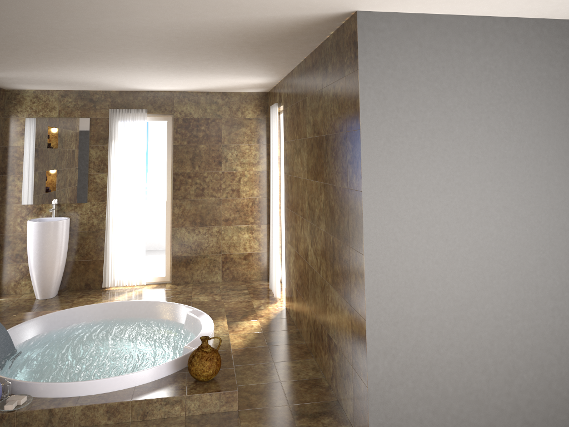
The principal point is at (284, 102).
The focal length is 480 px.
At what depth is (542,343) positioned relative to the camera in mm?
2862

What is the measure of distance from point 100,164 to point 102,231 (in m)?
0.83

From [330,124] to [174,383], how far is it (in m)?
2.04

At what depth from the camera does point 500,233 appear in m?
2.89

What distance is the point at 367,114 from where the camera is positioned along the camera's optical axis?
2.83 metres

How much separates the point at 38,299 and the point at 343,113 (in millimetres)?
4635

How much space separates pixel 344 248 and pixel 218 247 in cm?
356

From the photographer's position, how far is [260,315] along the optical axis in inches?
194

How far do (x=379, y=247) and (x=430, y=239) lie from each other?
0.32 m

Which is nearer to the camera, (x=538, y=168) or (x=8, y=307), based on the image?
(x=538, y=168)

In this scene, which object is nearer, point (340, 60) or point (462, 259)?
point (462, 259)

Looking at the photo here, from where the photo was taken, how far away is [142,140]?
6235 mm

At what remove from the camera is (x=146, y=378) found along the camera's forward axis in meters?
3.24

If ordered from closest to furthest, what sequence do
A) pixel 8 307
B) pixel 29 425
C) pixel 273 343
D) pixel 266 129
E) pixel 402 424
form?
pixel 402 424 → pixel 29 425 → pixel 273 343 → pixel 8 307 → pixel 266 129

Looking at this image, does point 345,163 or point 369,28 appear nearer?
point 369,28

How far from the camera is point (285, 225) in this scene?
524 centimetres

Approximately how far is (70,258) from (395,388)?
466 centimetres

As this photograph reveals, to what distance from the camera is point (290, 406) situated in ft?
10.3

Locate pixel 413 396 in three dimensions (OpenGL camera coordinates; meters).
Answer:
(0.72, -1.65, -2.70)

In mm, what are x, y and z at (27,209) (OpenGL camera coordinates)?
(-3183, -1323, -5948)

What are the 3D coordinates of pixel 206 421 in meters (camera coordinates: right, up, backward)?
(-0.48, -1.98, -2.98)

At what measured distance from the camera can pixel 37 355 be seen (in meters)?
3.81

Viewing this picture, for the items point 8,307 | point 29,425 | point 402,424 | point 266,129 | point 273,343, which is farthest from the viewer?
point 266,129
